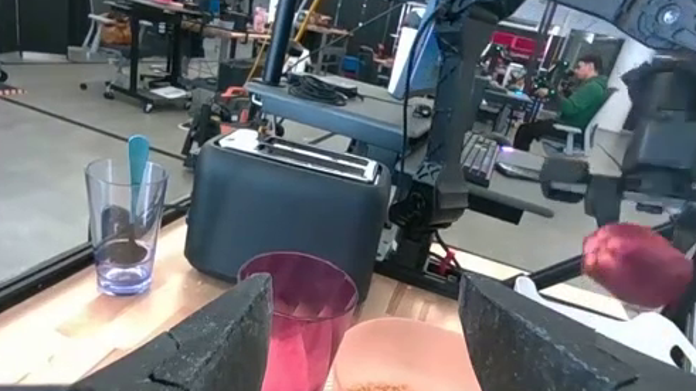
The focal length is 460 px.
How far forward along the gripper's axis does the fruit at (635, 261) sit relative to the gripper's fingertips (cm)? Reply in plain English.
Projected onto the approach axis, the distance from the fingertips to the fruit at (635, 261) comes to 21.2 cm.
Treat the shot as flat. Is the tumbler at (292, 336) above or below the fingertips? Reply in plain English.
In the shot, the tumbler at (292, 336) is below the fingertips.
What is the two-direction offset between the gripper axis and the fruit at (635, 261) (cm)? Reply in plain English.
To center the fruit at (635, 261) on the tool axis, the gripper moves 22.1 cm right and 9.5 cm down.
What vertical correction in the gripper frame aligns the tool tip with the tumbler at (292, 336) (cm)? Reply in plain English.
In the gripper frame, the vertical correction needed to align with the tumbler at (292, 336) is 12.9 cm down.
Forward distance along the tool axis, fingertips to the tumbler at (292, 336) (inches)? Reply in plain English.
Along where the gripper points, the separation between its tips and the tumbler at (292, 336) is 6.6 in.
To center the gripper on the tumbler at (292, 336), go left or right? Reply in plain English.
Relative to the end effector, the tumbler at (292, 336) falls on the left.
